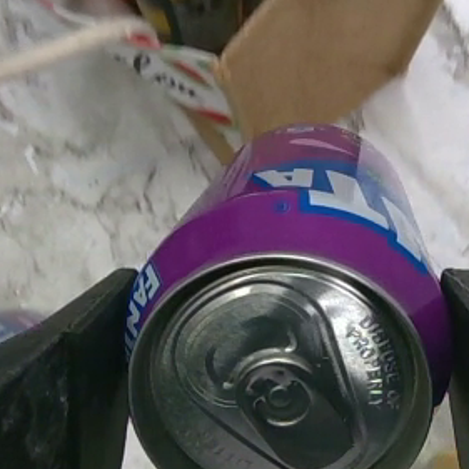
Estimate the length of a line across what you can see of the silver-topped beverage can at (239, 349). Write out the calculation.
Physical span ~ 5.9 cm
Edge pixels: (128, 393), (435, 274)
Span in the image = sqrt((435 - 128)**2 + (393 - 274)**2) = 329 px
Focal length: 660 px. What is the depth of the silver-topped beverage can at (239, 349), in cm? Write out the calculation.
Distance from the camera = focal length * physical span / span in the image = 660 * 5.9 / 329 = 11.8 cm
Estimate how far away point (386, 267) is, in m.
0.116
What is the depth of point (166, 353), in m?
0.115
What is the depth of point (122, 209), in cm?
41.5
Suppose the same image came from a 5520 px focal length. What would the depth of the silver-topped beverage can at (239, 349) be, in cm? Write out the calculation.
Distance from the camera = focal length * physical span / span in the image = 5520 * 5.9 / 329 = 99.0 cm
